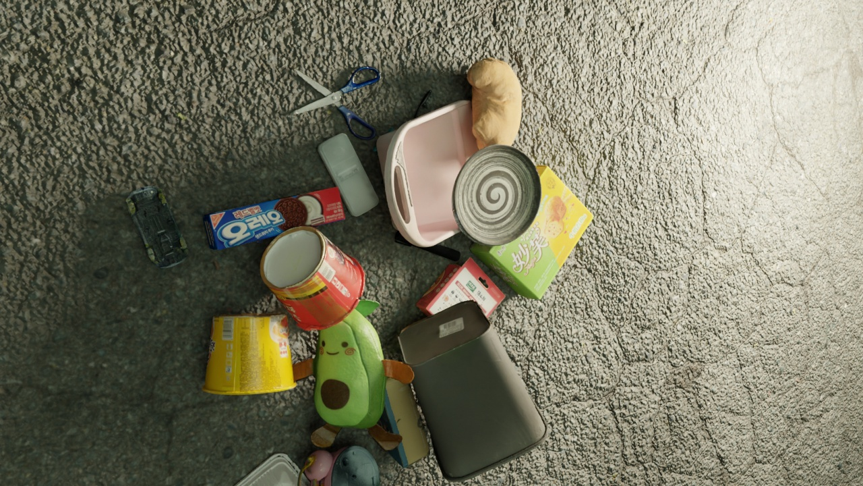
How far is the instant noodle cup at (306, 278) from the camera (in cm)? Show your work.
Opposite edges: (277, 235), (343, 320)
Physical size parallel to the image plane ≈ 16.2 cm
Size in pixels = √((343 − 277)² + (320 − 235)²) = 108 px
Focal length ≈ 620 px
Distance from the camera = focal length × physical size ÷ size in pixels = 620 × 16.2 ÷ 108 = 93.0 cm
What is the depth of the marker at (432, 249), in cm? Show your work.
Opposite edges: (394, 236), (460, 257)
Physical size parallel to the image plane ≈ 12.5 cm
Size in pixels = √((460 − 394)² + (257 − 236)²) = 69 px
Distance from the camera = focal length × physical size ÷ size in pixels = 620 × 12.5 ÷ 69 = 112.3 cm
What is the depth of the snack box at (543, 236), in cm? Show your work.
Opposite edges: (572, 192), (501, 278)
Physical size parallel to the image plane ≈ 21.4 cm
Size in pixels = √((572 − 501)² + (278 − 192)²) = 112 px
Distance from the camera = focal length × physical size ÷ size in pixels = 620 × 21.4 ÷ 112 = 118.5 cm
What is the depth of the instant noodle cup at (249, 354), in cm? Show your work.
Opposite edges: (203, 384), (296, 384)
Physical size parallel to the image plane ≈ 13.9 cm
Size in pixels = 296 − 203 = 93 px
Distance from the camera = focal length × physical size ÷ size in pixels = 620 × 13.9 ÷ 93 = 92.7 cm
